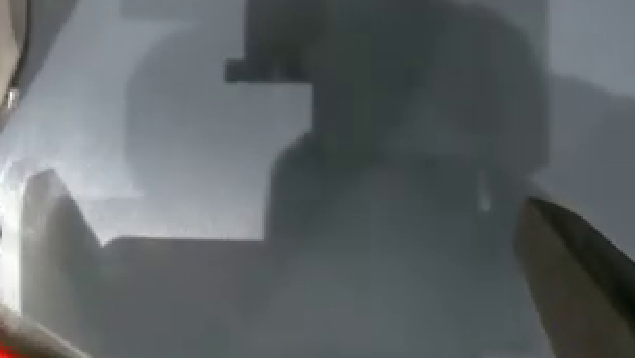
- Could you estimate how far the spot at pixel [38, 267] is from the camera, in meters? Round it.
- About 0.15 meters.
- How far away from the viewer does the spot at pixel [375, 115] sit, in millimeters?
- About 157 millimeters.
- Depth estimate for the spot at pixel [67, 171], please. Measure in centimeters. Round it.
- About 15 centimeters.
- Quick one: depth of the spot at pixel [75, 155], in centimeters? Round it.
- About 15 centimeters.
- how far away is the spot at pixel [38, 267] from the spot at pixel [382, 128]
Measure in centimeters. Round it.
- About 8 centimeters.
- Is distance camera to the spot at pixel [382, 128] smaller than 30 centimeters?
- Yes.
